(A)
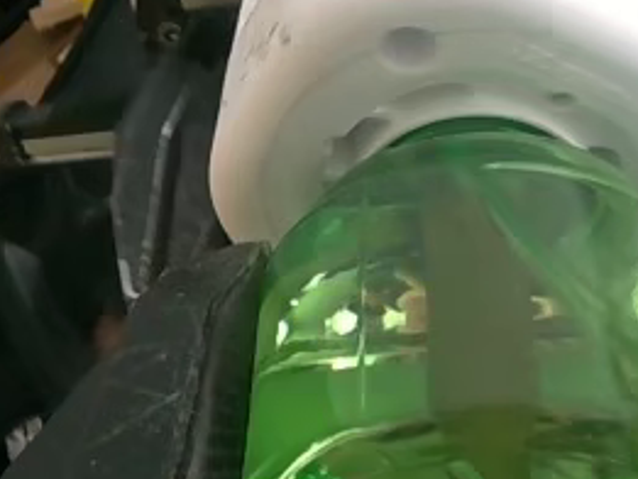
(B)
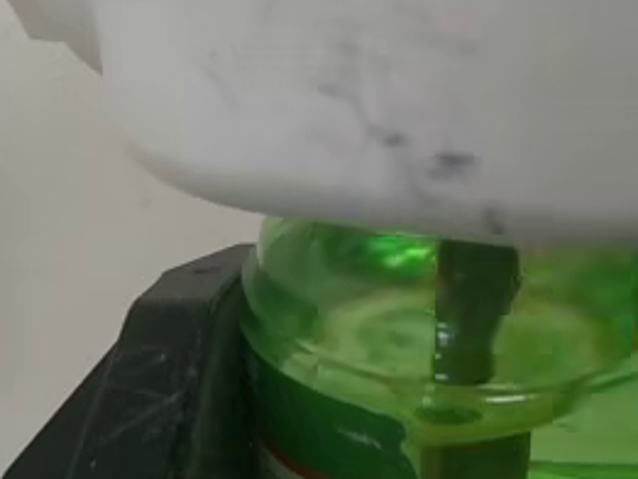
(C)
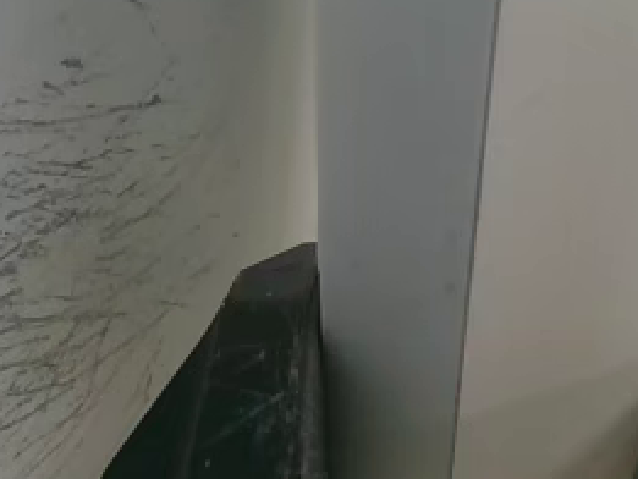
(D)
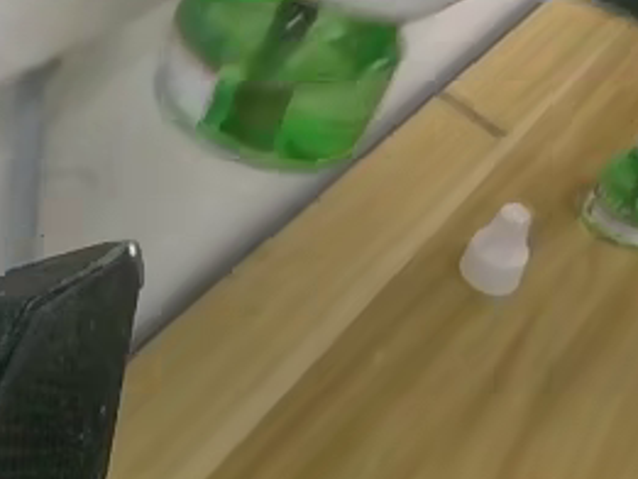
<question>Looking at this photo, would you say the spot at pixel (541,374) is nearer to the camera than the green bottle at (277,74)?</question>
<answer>no</answer>
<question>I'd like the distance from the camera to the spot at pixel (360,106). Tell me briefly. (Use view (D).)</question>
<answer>I'd say 6.5 in.</answer>
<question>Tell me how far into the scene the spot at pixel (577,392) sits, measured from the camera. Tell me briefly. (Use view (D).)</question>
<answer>That's 15.5 in.</answer>
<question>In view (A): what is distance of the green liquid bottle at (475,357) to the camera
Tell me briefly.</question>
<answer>It's 2.9 in away.</answer>
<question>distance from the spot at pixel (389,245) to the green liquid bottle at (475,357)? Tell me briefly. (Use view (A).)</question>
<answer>0.5 in</answer>
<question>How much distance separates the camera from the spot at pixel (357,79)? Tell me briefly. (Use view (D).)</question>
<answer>I'd estimate 6.3 in.</answer>
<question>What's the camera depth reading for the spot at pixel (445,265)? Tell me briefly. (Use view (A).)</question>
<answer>Somewhere near 3.2 in.</answer>
